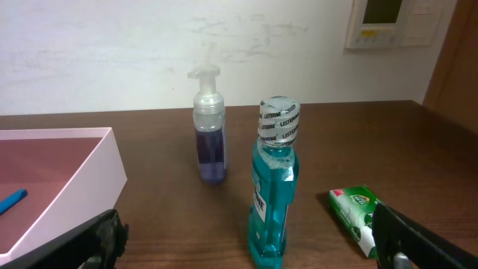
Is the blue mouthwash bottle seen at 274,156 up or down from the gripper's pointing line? Go down.
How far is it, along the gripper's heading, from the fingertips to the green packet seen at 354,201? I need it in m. 0.162 m ahead.
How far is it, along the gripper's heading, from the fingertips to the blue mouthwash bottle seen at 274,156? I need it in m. 0.094 m ahead.
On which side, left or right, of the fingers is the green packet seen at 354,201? Right, no doubt.
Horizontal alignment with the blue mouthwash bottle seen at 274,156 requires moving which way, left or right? My answer: right.
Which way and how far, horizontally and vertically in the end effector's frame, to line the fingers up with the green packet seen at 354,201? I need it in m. Move the gripper 0.142 m right and 0.125 m down.
